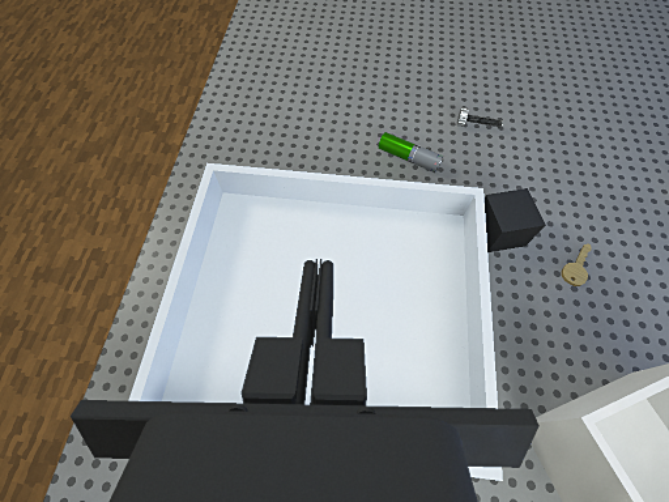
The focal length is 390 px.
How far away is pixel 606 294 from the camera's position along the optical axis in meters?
0.340

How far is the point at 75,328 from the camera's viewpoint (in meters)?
1.262

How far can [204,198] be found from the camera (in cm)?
34.2

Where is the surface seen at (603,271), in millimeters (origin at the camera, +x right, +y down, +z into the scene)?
(241, 18, 350)

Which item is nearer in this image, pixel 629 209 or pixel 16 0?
pixel 629 209

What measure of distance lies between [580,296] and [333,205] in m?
0.234

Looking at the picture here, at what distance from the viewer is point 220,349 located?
0.317 meters

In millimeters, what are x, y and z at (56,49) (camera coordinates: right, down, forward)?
(-1335, -970, 1875)

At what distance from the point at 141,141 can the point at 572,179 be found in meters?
1.645

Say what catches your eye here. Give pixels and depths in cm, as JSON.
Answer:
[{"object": "battery", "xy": [410, 152], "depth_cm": 39.1}, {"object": "bolt", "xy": [476, 119], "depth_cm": 41.7}, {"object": "tray", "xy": [380, 293], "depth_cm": 33.8}, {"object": "key", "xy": [576, 268], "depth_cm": 34.8}, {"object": "block", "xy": [511, 220], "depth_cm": 33.0}]

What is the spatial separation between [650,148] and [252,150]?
421mm

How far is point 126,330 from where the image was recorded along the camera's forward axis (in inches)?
12.90

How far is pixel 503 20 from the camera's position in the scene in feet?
1.674

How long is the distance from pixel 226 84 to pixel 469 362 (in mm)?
397

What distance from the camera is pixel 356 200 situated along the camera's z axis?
0.371 meters

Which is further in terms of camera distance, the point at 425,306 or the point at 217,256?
the point at 217,256

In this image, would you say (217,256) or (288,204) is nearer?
(217,256)

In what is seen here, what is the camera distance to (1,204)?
4.847 feet
